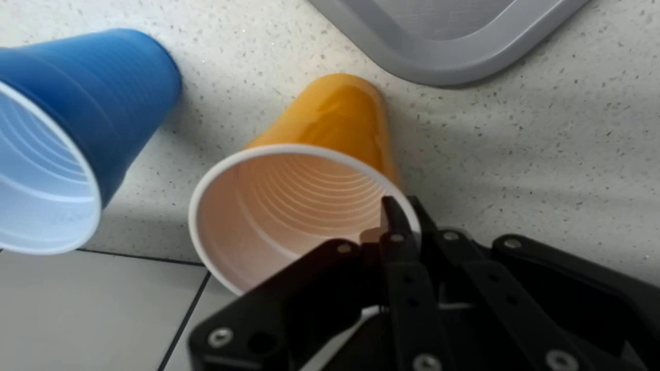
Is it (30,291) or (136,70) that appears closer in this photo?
(136,70)

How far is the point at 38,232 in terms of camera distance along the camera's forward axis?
0.181 m

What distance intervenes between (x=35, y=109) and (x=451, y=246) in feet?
0.490

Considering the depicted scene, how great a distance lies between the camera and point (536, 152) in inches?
9.59

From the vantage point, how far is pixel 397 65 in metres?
0.206

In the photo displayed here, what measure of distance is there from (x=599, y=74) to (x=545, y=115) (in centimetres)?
3.3

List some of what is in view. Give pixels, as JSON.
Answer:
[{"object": "orange cup", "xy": [332, 116]}]

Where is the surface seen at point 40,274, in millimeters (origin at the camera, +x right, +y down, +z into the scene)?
(-261, 84, 336)

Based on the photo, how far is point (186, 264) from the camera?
1.149 feet

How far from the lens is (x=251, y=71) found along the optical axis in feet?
0.775

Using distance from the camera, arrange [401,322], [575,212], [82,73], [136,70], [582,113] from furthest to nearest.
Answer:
[575,212], [582,113], [136,70], [82,73], [401,322]

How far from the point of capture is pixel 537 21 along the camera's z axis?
18.7cm

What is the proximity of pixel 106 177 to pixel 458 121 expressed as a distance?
195 mm

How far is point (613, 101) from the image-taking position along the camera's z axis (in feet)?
0.717

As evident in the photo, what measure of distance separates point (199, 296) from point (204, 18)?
0.221 metres

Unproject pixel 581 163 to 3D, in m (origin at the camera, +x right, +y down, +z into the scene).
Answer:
(0.160, -0.012, 0.243)

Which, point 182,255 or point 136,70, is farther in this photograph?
point 182,255

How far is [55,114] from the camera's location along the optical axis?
137 mm
